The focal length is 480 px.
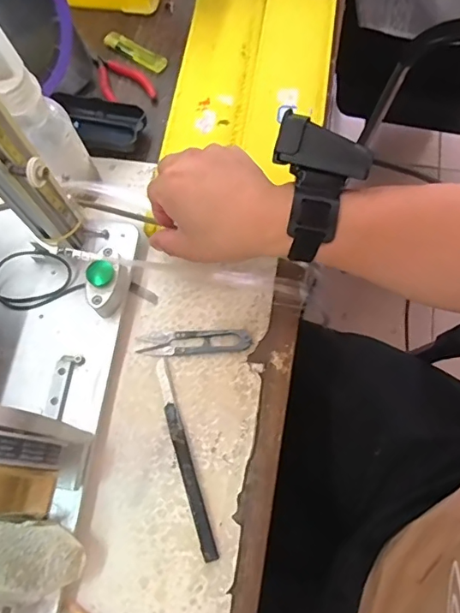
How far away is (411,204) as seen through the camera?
0.35 meters

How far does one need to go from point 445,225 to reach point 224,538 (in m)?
0.30

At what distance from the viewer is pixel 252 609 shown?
37.2 centimetres

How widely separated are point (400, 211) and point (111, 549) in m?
0.35

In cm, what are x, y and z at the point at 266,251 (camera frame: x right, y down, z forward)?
(3.0, -4.4, 38.5)

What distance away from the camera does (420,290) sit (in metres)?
0.38

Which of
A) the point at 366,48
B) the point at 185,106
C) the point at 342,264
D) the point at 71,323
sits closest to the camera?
the point at 342,264

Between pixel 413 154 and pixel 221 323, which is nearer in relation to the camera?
pixel 221 323

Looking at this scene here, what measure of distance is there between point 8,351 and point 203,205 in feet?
0.72

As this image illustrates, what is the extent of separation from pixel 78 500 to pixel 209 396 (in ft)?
0.44

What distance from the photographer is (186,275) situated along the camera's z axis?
47.2cm

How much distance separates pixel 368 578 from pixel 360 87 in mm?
745

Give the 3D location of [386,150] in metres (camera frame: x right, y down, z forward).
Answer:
(0.424, -0.422, 1.293)

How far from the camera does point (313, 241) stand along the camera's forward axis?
0.37 metres

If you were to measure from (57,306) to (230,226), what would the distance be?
0.592ft

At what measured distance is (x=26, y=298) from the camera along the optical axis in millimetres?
453

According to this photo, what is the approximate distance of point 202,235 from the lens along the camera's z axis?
392 millimetres

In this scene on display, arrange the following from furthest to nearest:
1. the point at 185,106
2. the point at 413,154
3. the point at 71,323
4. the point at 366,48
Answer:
the point at 413,154 > the point at 366,48 > the point at 185,106 > the point at 71,323

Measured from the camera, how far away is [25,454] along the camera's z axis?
258mm

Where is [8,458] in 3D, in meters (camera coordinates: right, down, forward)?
(-0.111, 0.077, 0.250)

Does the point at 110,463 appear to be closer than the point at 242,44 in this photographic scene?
Yes

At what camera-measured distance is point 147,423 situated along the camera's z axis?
0.42 meters

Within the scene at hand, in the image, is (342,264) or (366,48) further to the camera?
(366,48)
